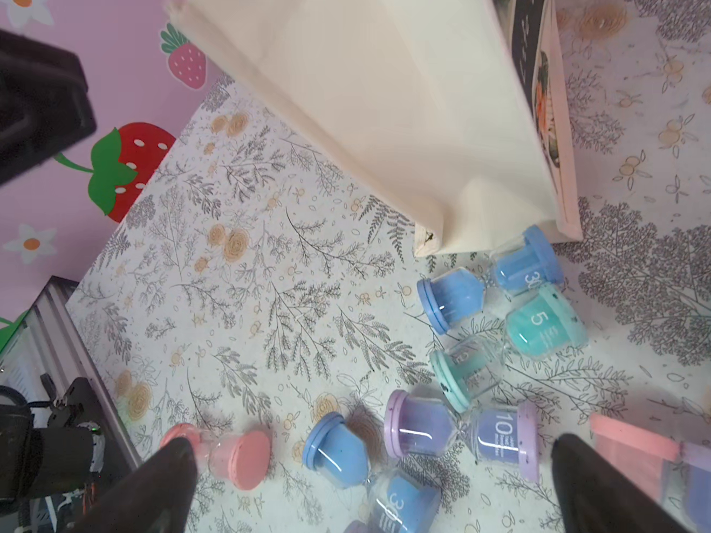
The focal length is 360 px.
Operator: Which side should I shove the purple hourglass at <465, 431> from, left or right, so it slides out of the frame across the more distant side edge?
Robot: Right.
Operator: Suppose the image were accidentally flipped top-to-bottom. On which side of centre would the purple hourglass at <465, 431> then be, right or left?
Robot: Right.
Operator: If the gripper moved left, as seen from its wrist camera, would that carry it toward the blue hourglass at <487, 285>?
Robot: No.
